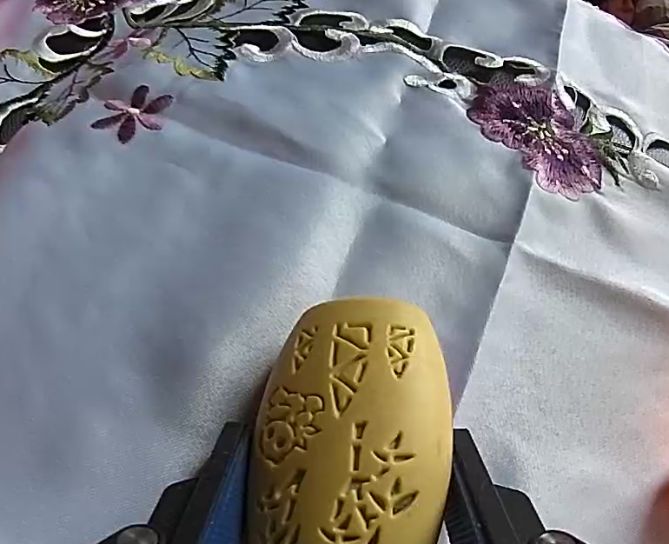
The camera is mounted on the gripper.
The point at (243, 75) closer than the point at (392, 241)? Answer yes or no. -> No.
How much distance lies between the point at (394, 433) and the point at (243, 219), point to point? Answer in millimetres. -> I'd say 83 millimetres.
The point at (394, 433) and the point at (243, 219): which is further from the camera? -> It's the point at (243, 219).
the depth at the point at (534, 92)? Answer in millimetres. -> It's about 205 millimetres away.
From the camera, how far is the point at (60, 234)? Answer in millimetres. -> It's roughly 146 millimetres from the lens.
The point at (60, 234) to the point at (243, 75), how far? Answer in millimetres. -> Around 91 millimetres, point to point.
